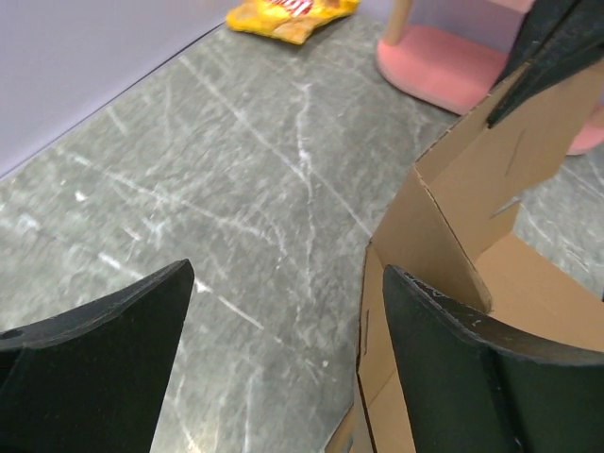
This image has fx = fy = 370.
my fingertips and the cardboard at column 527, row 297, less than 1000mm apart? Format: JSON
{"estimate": true}
